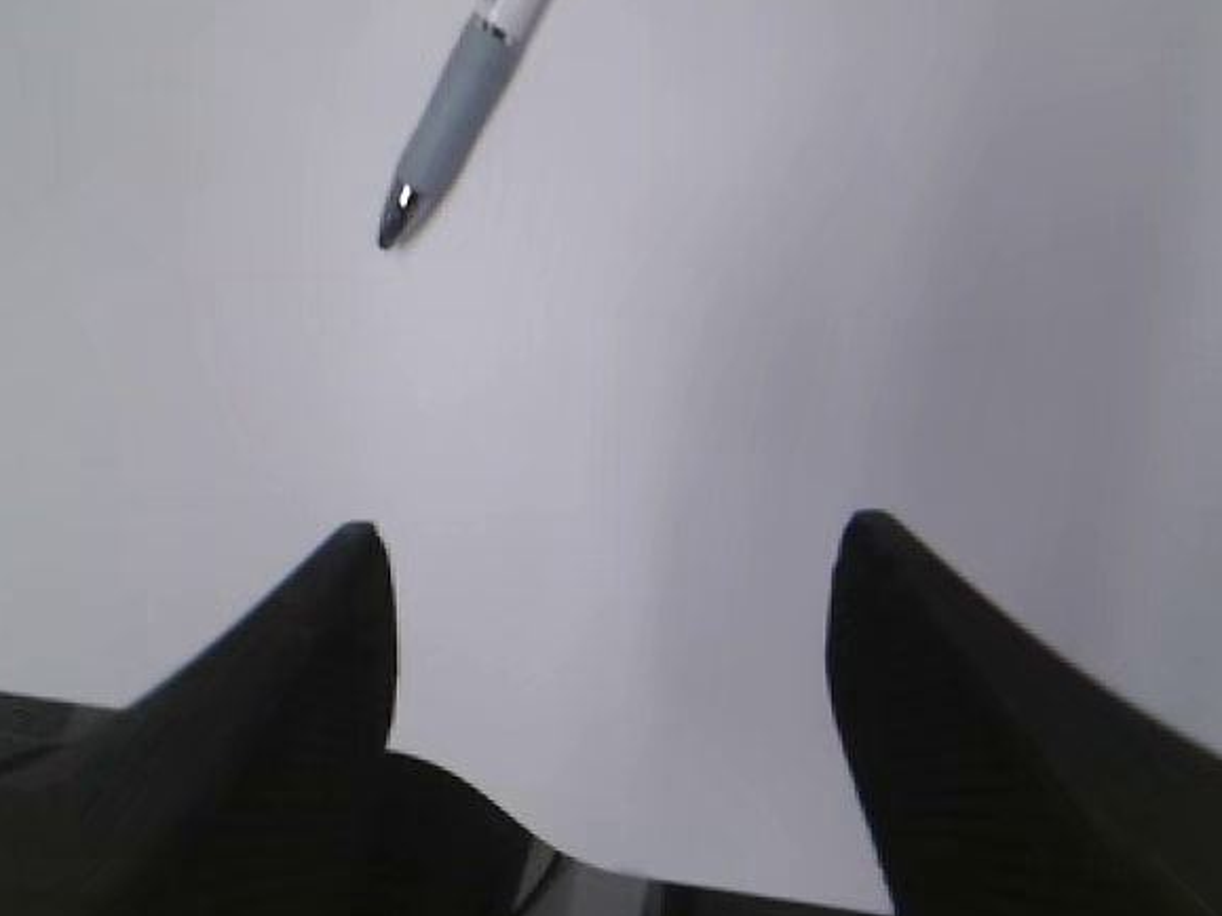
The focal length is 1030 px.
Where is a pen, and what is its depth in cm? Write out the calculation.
Pixel: (482, 62)
Edge pixels: (448, 61), (503, 89)
Apparent size = sqrt((503 - 448)^2 + (89 - 61)^2) = 62 px
Physical size ≈ 1.3 cm
Depth = focal length * physical size / apparent size = 1030 * 1.3 / 62 = 21.6 cm
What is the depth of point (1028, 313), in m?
0.234
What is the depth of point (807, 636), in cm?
25.1
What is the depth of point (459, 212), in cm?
23.8
